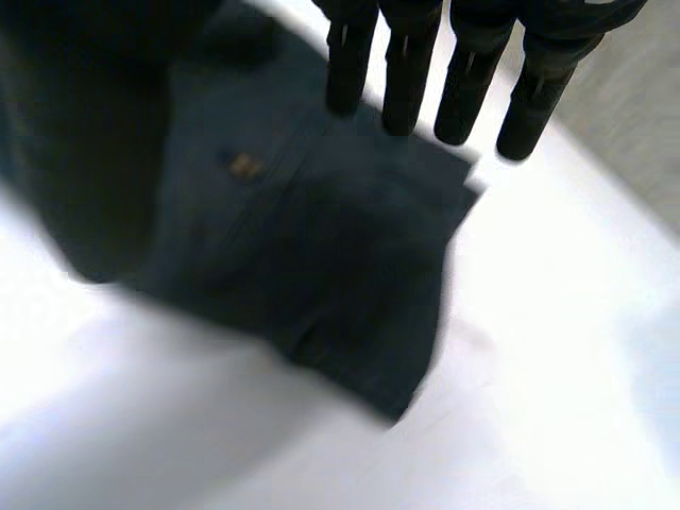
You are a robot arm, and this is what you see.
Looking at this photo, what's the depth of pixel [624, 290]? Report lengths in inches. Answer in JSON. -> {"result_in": 15.7}
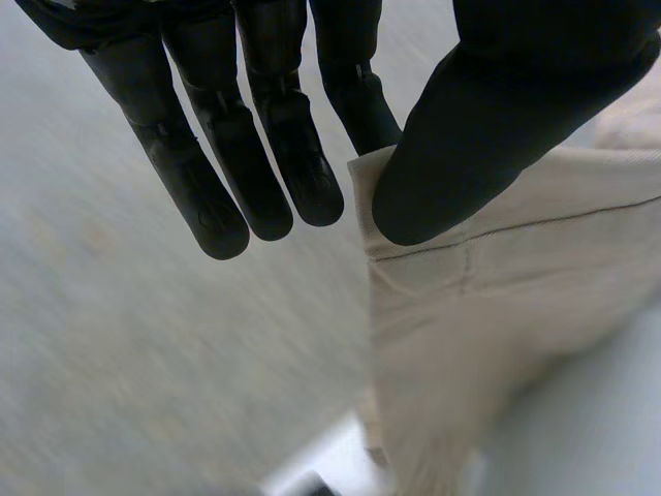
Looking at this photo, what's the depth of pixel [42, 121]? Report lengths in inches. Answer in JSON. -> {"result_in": 20.7}
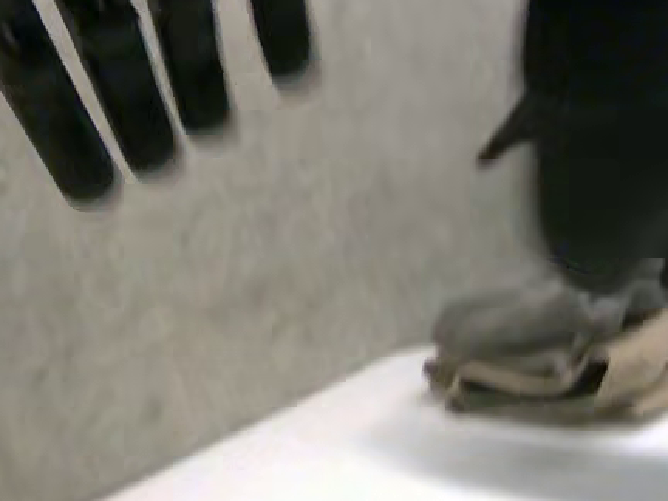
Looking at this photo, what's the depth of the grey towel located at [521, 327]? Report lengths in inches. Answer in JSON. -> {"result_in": 22.5}
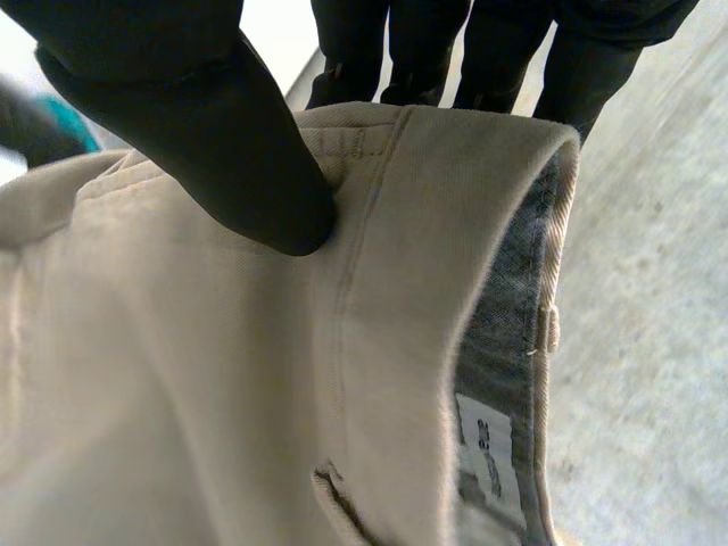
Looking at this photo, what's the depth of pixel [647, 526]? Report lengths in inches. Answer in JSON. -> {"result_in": 22.2}
